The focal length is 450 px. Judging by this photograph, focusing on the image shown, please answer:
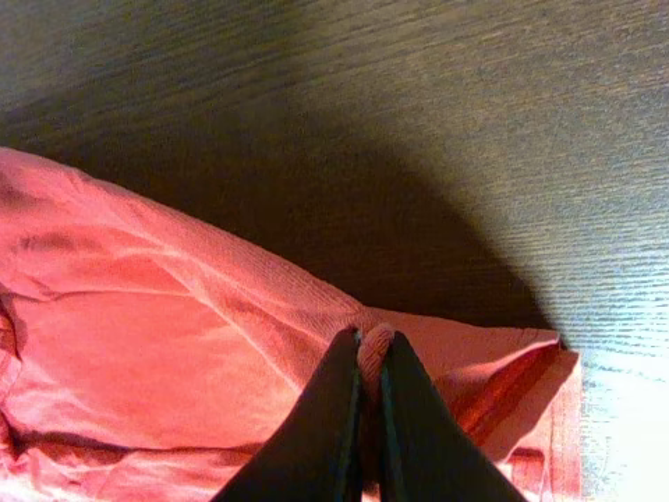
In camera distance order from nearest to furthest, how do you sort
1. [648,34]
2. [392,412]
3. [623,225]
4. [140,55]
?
[392,412]
[648,34]
[623,225]
[140,55]

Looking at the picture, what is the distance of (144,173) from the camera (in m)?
0.271

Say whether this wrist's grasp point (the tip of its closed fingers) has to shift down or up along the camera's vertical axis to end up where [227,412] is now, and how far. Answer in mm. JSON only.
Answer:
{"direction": "down", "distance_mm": 71}

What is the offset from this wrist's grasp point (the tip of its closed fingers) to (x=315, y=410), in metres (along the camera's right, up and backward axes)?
(-0.010, 0.012, 0.031)

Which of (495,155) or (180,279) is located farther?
(180,279)

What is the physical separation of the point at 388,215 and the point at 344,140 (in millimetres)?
43

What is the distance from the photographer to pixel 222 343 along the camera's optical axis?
0.946 ft

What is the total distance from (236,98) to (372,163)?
0.260 ft

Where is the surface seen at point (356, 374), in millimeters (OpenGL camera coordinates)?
(4, -20, -74)

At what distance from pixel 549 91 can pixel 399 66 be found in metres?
0.066

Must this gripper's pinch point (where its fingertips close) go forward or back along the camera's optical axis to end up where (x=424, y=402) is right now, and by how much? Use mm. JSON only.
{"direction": "back", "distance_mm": 31}

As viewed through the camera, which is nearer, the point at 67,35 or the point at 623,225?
the point at 623,225

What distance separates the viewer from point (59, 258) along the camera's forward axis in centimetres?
30.9

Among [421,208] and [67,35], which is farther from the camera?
[67,35]

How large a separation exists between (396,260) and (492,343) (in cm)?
6.2

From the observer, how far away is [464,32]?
18.8cm

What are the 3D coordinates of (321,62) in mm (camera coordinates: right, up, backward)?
(-6, 89, -214)

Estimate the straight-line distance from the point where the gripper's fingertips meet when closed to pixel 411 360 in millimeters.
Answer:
24

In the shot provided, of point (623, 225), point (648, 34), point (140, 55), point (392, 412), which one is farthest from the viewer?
point (140, 55)

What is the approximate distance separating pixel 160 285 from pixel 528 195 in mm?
220

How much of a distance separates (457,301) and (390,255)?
0.041m

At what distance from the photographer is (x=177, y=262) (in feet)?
0.875

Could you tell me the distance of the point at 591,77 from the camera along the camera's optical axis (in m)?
0.176

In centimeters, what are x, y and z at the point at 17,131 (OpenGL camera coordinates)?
(-19.7, 7.5, -29.6)

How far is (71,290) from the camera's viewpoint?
320 mm

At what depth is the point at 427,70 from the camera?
0.198 m

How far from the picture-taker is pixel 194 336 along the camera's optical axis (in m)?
0.294
